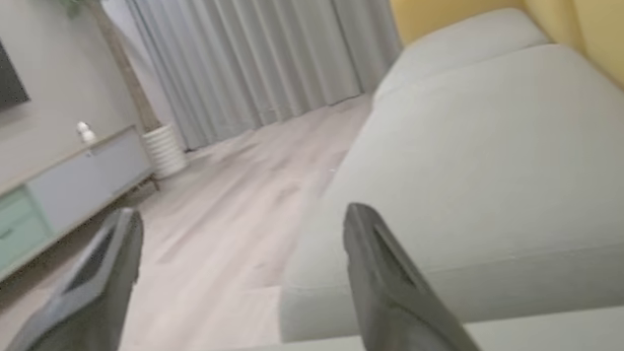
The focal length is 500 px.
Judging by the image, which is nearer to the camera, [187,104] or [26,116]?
[26,116]

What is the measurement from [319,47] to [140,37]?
1.572 m

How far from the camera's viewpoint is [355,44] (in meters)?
3.845

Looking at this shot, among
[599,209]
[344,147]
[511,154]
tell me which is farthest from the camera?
[344,147]

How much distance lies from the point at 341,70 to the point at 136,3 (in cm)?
184.2

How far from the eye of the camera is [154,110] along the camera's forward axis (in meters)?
3.740

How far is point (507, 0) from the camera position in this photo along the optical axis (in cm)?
263.7

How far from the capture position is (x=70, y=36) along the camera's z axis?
3.390 meters

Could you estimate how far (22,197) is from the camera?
231.4cm

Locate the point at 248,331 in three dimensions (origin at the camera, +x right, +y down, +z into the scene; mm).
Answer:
(-167, 407, 1289)

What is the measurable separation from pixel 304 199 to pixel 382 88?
0.542 m

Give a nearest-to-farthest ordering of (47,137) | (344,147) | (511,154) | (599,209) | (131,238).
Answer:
(131,238) → (599,209) → (511,154) → (344,147) → (47,137)

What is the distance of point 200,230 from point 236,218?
0.189m

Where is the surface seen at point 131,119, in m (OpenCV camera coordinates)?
(-1.434, -0.452, 3.822)

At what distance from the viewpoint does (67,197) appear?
2.571 m

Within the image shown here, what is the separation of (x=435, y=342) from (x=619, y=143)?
0.783 meters

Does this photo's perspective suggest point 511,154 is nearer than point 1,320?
Yes

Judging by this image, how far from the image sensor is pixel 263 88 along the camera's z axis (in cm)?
413.8

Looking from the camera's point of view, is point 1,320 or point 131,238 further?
point 1,320

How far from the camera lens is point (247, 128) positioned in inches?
169.11

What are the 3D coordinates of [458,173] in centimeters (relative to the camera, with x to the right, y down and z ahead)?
(21.9, -0.2, 80.5)

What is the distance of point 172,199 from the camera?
2959 millimetres

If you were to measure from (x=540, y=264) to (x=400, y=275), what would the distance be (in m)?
0.562
